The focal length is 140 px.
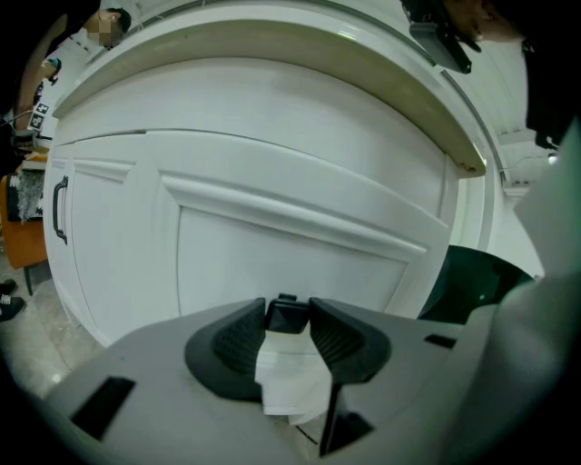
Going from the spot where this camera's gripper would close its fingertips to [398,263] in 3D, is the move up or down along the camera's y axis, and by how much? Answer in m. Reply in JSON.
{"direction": "up", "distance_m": 0.022}

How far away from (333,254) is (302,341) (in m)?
0.095

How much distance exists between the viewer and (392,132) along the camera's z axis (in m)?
0.095

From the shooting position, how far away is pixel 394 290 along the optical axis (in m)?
0.117

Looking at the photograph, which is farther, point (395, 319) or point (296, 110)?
point (296, 110)

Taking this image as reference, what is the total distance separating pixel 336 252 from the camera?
4.17 inches

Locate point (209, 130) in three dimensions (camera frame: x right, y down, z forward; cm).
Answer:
(-6.2, -7.8, 8.2)

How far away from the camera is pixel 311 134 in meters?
0.090

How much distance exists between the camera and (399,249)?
0.109m

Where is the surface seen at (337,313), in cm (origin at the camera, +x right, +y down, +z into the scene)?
(2.6, 4.6, 6.8)

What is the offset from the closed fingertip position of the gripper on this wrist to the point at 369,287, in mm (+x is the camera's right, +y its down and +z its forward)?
(67, -1, 4)

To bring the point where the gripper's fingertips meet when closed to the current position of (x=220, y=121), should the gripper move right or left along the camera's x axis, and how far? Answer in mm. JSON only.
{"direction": "left", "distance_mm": 61}

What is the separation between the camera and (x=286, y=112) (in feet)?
0.281

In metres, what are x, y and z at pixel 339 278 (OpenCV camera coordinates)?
(0.042, 0.039, 0.110)

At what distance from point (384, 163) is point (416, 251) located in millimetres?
93

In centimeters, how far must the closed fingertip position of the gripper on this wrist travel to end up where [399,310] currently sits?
12.2

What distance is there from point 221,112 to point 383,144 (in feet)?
0.458

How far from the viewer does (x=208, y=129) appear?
82 mm

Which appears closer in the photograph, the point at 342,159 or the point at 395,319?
the point at 395,319

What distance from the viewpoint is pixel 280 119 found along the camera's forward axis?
8.6cm

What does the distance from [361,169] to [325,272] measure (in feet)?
0.292

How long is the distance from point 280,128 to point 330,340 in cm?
14.6

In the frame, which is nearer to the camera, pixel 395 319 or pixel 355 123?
pixel 395 319

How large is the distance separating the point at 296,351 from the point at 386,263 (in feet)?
0.416

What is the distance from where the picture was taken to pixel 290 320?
9.3 cm
